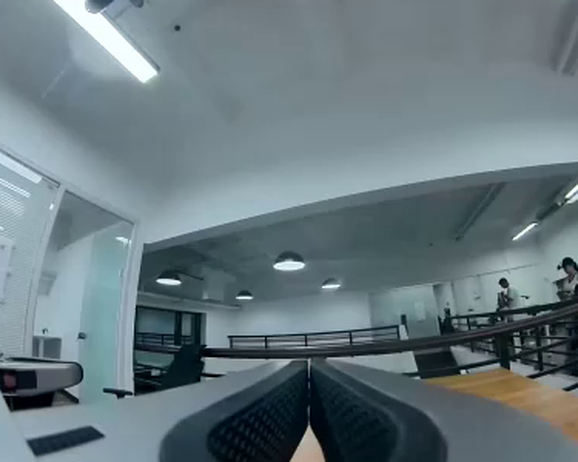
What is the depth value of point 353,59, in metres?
2.223
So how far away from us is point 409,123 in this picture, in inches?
74.9
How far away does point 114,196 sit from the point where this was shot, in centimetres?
252.7
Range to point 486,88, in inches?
68.0
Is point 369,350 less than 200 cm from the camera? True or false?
True
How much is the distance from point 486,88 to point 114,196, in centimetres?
430.2
